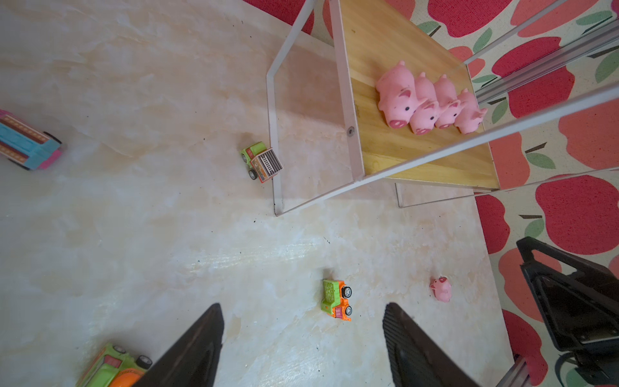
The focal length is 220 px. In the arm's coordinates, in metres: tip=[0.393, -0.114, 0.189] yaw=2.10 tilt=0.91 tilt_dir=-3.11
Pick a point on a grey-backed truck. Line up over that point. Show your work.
Grey-backed truck: at (263, 162)
Where the gripper would land: (218, 282)
Error right in the picture ≈ 0.030 m
Error up in the picture ≈ 0.126 m
Picture right, in the arm's axes = (cos(yaw), sin(yaw)) = (cos(2.10), sin(2.10)) = (-0.505, 0.863)
Picture up, in the arm's axes = (-sin(yaw), cos(yaw)) = (-0.863, -0.505)
Move = error right × picture right + error up × picture up = 0.030 × (-0.505, 0.863) + 0.126 × (-0.863, -0.505) = (-0.124, -0.038) m
New position = tip + move = (0.393, -0.114) + (-0.124, -0.038) = (0.269, -0.152) m
Length of the move = √((-0.124)² + (-0.038)²) = 0.130 m
Lined up already (within 0.02 m)? 0.130 ≥ 0.02, so no
